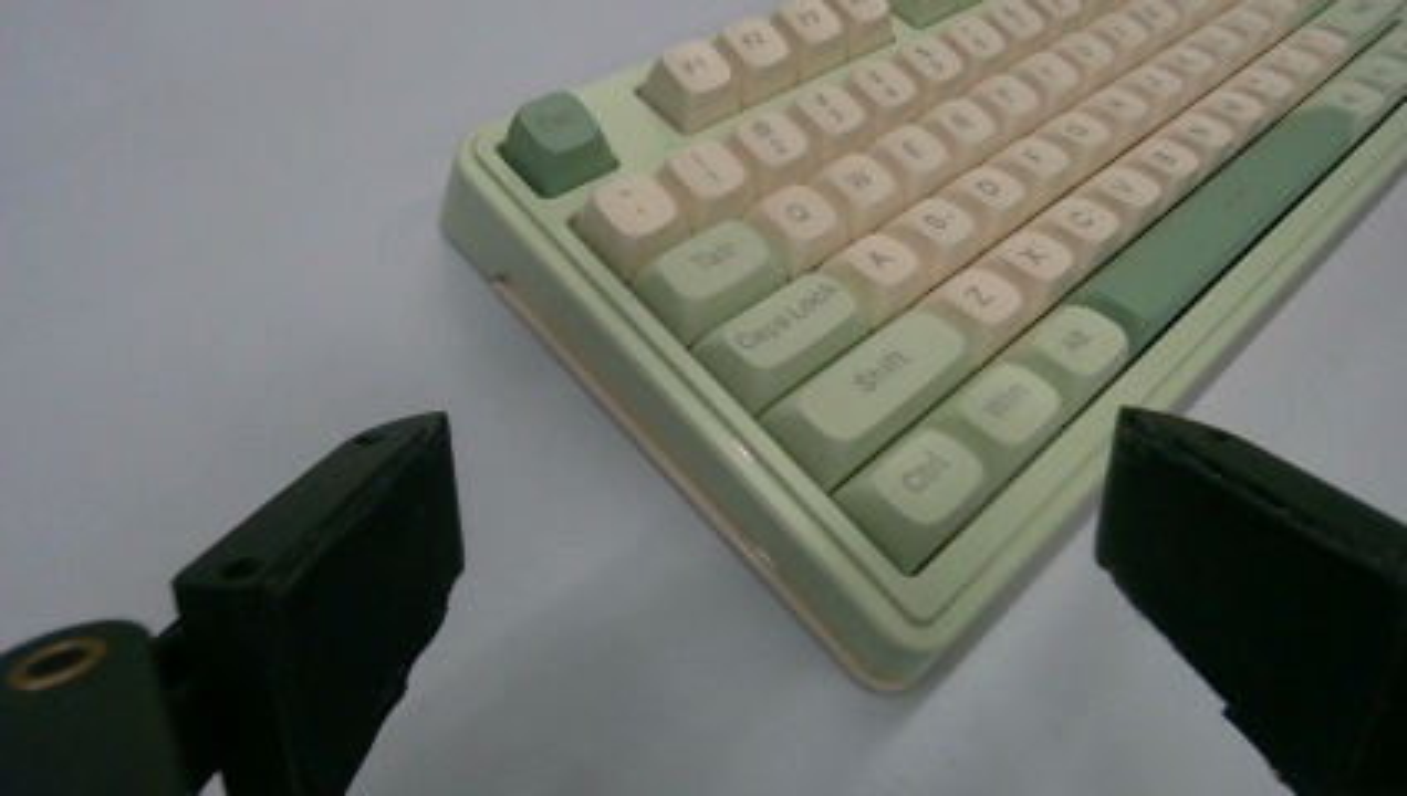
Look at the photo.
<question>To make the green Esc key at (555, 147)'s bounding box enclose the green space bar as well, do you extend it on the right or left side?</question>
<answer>Right</answer>
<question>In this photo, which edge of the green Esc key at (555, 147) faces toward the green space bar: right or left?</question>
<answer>Right</answer>
